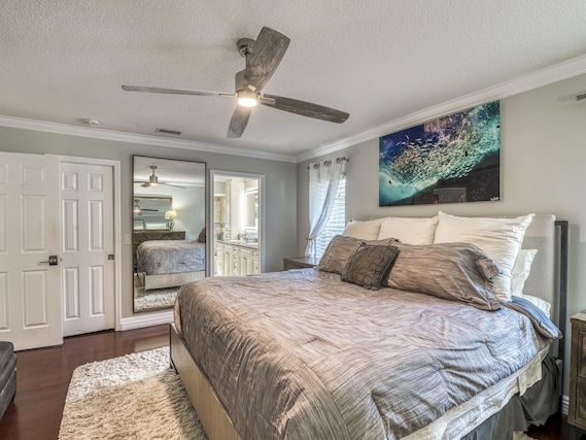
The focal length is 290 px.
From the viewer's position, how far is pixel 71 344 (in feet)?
10.3

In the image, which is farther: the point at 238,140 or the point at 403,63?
the point at 238,140

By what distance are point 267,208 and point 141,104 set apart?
8.15 feet

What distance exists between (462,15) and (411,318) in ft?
5.53

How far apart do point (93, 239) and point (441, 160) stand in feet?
13.4

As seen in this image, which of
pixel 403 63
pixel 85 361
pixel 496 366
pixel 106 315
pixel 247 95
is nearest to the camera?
pixel 496 366

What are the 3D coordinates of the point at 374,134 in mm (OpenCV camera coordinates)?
(985, -1044, 3608)

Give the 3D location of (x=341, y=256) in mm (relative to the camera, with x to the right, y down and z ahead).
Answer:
(470, 355, 2892)

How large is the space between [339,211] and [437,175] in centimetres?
152

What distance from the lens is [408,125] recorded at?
323 centimetres

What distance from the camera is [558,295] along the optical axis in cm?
218

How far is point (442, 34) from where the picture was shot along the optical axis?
1806 mm

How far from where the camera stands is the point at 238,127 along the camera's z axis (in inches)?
89.7

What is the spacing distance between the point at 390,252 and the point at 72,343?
11.7ft

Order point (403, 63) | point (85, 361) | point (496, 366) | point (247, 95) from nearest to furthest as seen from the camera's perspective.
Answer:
point (496, 366), point (247, 95), point (403, 63), point (85, 361)

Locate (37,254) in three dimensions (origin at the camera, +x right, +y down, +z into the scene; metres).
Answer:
(-2.80, 0.37, 3.06)

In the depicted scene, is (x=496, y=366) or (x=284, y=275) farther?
(x=284, y=275)

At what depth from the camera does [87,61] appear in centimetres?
197

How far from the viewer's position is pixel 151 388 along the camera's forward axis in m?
2.30

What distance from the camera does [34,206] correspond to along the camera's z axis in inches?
120

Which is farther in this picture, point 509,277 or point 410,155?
point 410,155

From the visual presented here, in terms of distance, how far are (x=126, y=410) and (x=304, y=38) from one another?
2787mm

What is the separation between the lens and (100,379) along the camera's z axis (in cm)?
241
